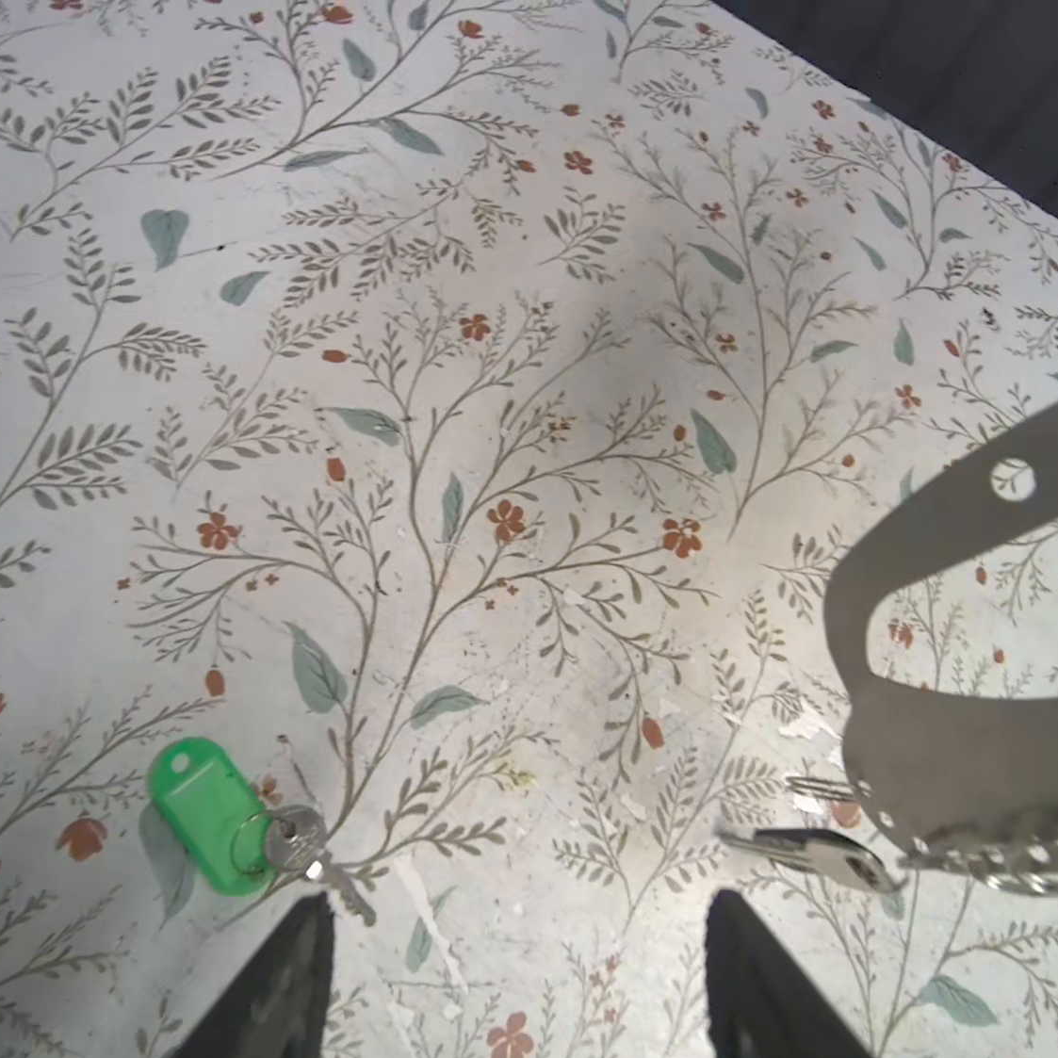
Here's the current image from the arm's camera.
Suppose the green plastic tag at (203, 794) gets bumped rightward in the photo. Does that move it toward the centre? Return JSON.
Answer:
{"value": "yes"}
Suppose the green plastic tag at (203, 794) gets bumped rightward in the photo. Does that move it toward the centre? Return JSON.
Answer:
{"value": "yes"}
